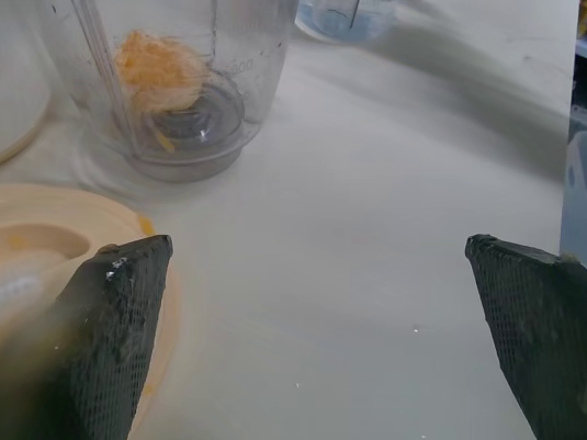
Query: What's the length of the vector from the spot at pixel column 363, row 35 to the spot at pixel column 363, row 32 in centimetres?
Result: 0.6 cm
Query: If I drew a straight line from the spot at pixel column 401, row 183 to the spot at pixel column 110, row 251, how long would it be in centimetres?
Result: 20.1 cm
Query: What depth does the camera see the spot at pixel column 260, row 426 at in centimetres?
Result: 16.4 cm
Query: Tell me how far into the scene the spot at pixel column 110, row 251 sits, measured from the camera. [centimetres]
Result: 8.4 cm
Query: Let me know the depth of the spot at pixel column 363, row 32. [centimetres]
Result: 36.1 cm
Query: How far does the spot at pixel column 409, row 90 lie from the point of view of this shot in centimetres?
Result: 31.9 cm
